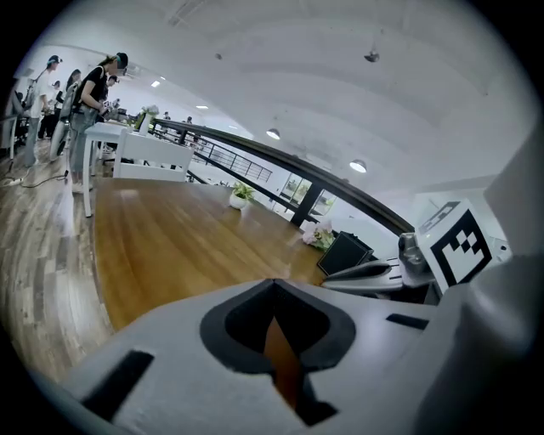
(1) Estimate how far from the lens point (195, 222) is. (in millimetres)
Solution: Approx. 255 mm.
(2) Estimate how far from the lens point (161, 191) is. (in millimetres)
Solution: Approx. 281 mm.
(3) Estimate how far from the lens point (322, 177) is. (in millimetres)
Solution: Approx. 560 mm.
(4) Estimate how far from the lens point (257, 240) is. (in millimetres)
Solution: Approx. 317 mm.
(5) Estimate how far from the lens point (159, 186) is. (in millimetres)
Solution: Approx. 299 mm.
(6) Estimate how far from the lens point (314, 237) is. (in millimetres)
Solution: Approx. 417 mm.
